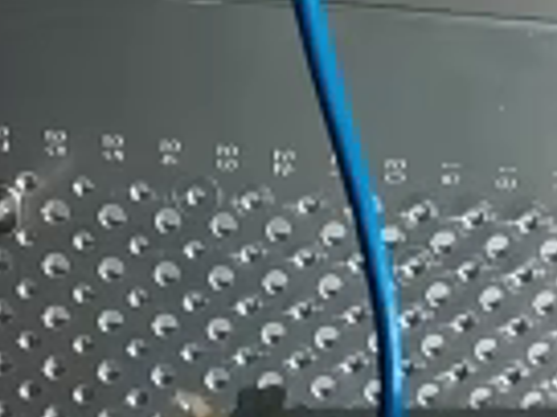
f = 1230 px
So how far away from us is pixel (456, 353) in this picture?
45.3cm.
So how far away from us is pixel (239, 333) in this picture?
45.9cm.
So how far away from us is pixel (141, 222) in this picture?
45.2cm.
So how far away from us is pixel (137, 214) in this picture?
45.2cm.
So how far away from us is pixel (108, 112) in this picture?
44.4cm.
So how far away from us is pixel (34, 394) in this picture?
47.4cm.
